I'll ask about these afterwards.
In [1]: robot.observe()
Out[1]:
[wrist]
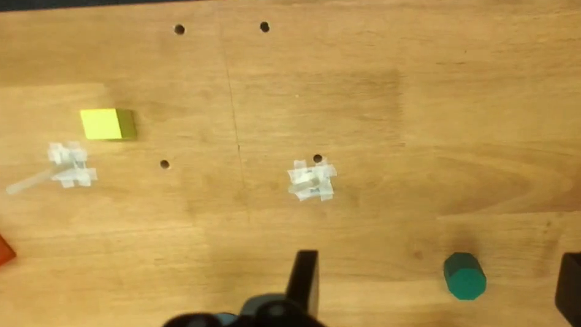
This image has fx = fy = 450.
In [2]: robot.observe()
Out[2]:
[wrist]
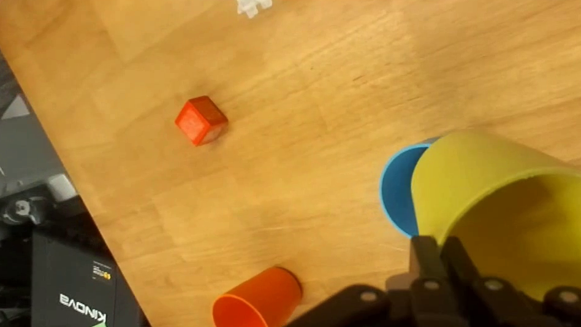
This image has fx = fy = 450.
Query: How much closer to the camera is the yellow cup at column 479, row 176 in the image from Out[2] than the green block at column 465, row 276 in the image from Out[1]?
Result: 294 mm.
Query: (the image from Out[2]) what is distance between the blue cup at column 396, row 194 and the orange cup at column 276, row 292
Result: Approximately 210 mm.
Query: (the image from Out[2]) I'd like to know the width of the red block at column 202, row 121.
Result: Approximately 45 mm.
